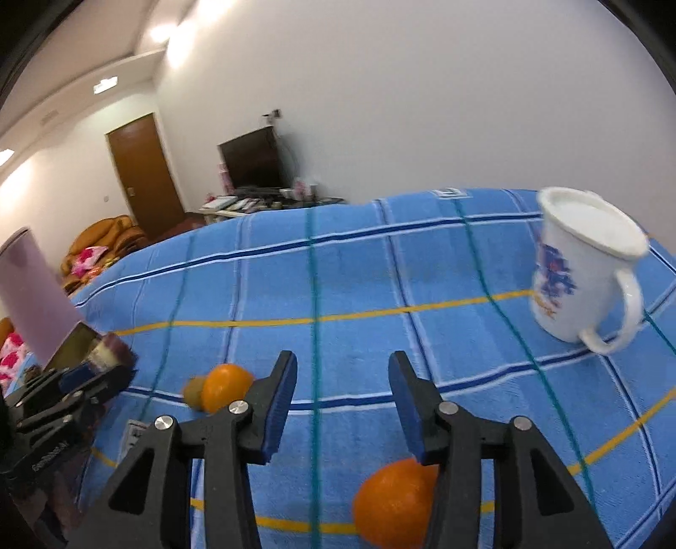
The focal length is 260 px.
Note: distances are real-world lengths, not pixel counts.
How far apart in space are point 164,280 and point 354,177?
1275 mm

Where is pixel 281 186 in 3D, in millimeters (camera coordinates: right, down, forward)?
(-392, -685, 1584)

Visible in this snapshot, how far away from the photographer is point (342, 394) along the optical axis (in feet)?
0.52

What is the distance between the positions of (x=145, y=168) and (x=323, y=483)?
14.949 ft

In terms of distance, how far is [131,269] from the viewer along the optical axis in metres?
0.29

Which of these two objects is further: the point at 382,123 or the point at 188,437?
the point at 382,123

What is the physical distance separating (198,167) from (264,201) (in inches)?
69.31

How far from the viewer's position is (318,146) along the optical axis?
1.36 m

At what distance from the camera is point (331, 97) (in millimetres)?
1100

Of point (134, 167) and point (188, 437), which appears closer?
point (188, 437)

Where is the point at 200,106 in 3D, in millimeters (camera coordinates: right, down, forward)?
(-1416, -1866, 1845)

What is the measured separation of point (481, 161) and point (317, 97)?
3.070ft

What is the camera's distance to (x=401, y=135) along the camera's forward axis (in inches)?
40.34

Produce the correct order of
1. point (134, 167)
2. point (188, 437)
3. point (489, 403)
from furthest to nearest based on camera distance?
point (134, 167) → point (489, 403) → point (188, 437)

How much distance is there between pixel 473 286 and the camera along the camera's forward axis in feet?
0.68

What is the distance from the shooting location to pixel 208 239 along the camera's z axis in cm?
27.4

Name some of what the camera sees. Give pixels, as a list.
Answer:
- tall pink container (34, 291)
- white printed mug (587, 270)

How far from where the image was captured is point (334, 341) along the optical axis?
194 mm
